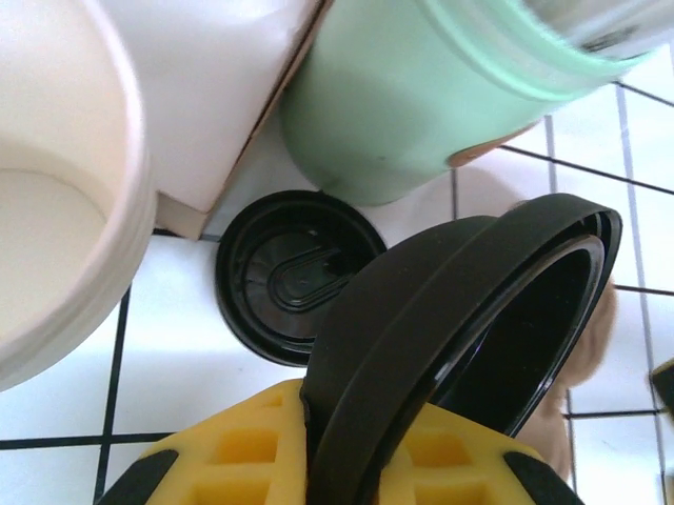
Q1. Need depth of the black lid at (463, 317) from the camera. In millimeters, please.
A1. 54

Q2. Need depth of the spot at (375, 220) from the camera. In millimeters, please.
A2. 266

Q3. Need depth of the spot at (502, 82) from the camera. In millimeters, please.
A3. 141

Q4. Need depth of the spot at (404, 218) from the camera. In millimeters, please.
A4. 275

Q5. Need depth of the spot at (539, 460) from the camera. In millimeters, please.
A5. 62

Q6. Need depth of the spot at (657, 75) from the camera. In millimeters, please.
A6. 427

